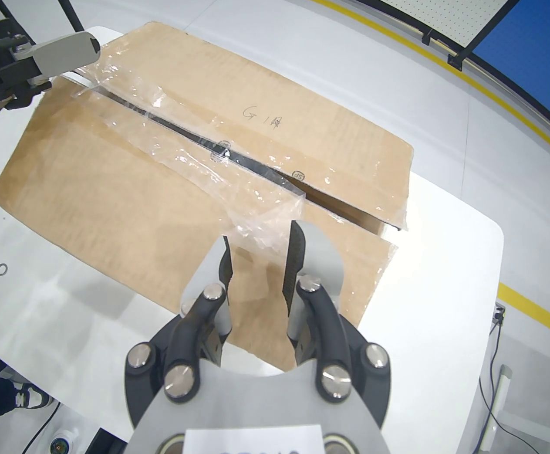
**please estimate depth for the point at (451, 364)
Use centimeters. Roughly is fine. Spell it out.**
thirty-four centimetres

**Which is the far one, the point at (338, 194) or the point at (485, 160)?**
the point at (485, 160)

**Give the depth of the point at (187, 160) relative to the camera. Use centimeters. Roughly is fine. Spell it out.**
sixteen centimetres

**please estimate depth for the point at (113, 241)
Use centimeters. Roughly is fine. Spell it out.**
fourteen centimetres

